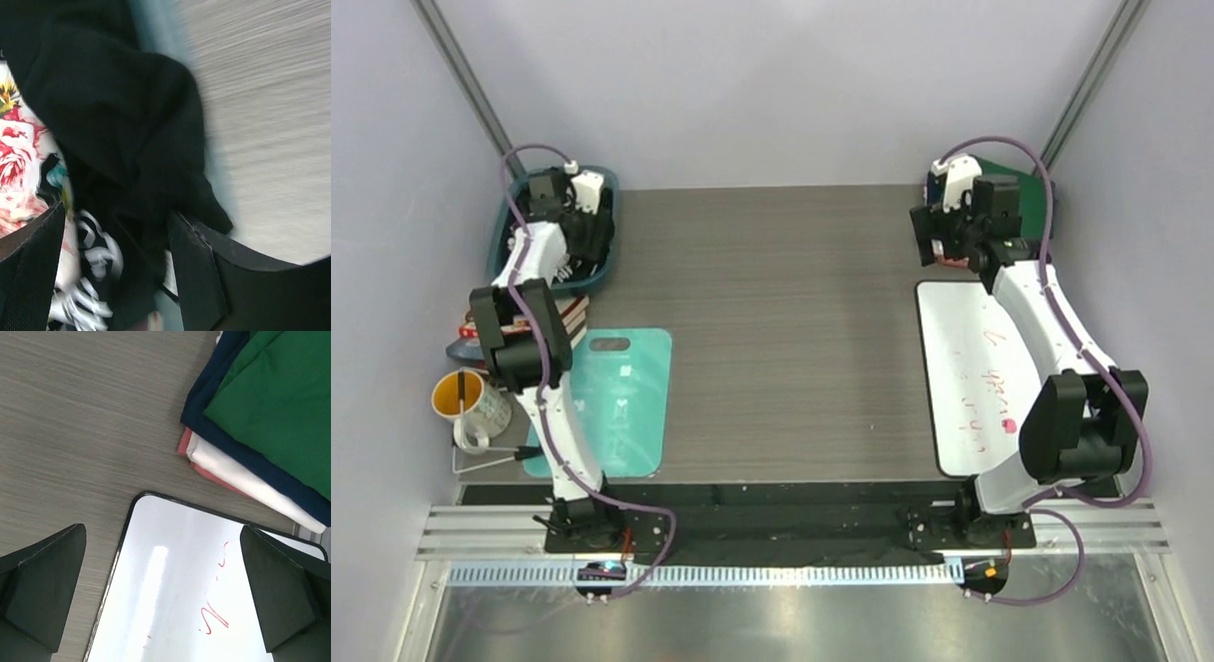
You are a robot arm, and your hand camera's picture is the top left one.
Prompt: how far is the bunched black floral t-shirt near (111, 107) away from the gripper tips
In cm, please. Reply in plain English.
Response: Distance from the fingertips to the bunched black floral t-shirt near (111, 107): 5.7 centimetres.

